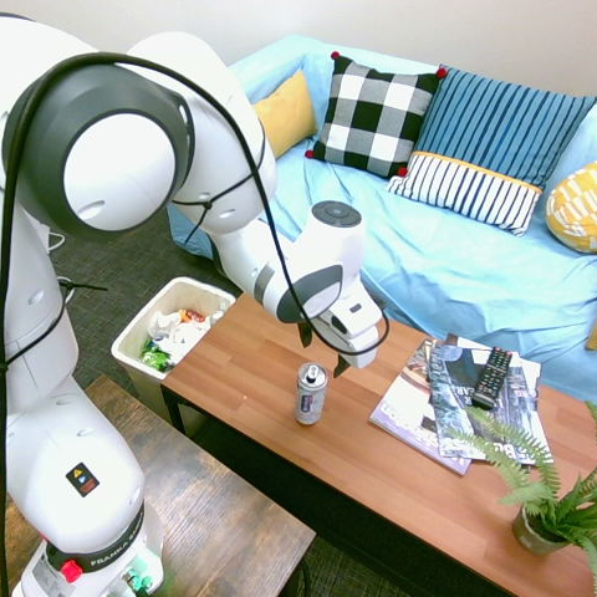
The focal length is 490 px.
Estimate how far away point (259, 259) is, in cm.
66.0
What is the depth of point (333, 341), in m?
0.811
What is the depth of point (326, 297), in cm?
66.0
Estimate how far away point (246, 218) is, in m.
0.466
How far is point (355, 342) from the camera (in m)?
0.740
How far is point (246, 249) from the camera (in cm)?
67.4
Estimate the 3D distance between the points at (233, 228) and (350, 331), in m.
0.318
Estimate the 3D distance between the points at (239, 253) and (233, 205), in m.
0.236
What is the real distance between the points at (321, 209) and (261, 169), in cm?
23.3
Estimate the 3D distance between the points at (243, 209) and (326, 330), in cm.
40.6
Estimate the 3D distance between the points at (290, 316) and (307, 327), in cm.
25.2
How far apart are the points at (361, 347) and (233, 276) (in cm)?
22.3
